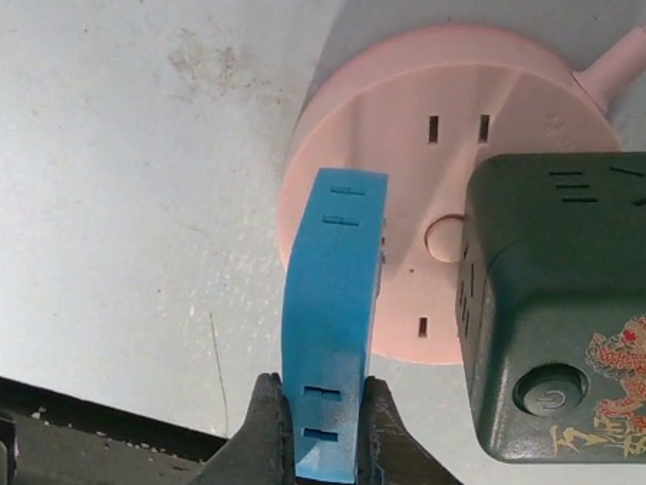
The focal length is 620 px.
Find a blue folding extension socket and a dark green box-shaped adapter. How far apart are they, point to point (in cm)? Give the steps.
Blue folding extension socket: pixel (338, 243), depth ≈ 11.8 cm
Dark green box-shaped adapter: pixel (625, 290), depth ≈ 11.7 cm
Offset across the image ≈ 5.5 cm
Depth offset = 11.8 - 11.7 = 0.1 cm
Total distance = √(offset across the image² + depth offset²) = √(5.5² + 0.1²) = 5.5 cm
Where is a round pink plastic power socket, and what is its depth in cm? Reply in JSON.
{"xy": [455, 95], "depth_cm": 15.1}
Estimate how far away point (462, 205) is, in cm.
16.9
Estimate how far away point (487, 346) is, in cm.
12.9
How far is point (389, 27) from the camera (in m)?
0.168
